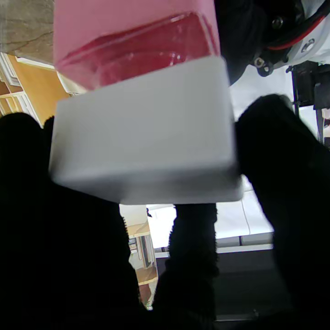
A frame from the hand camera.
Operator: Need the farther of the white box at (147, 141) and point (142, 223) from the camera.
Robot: point (142, 223)
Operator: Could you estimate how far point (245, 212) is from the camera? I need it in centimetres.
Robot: 173.7 centimetres
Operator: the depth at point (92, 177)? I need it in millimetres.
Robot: 78 millimetres
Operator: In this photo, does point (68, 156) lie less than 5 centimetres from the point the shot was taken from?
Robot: no
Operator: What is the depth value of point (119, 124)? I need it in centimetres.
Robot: 8.0 centimetres
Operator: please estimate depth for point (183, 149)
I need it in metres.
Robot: 0.074 metres
